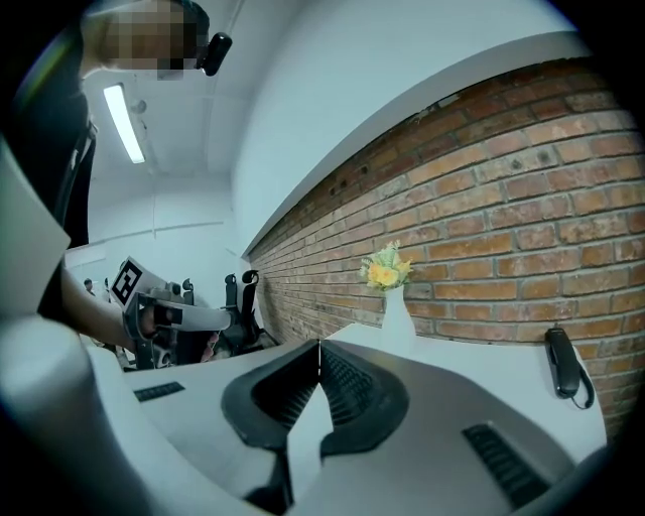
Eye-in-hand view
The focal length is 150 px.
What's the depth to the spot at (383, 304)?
Approx. 54.6 centimetres.
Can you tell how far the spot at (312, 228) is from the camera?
Approx. 83.9 centimetres.
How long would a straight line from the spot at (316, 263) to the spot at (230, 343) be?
Approx. 135.9 centimetres.
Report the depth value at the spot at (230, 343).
Approx. 135.1 centimetres.
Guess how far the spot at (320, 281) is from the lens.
Approx. 85.6 centimetres.
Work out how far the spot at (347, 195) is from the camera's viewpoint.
Approx. 60.8 centimetres.
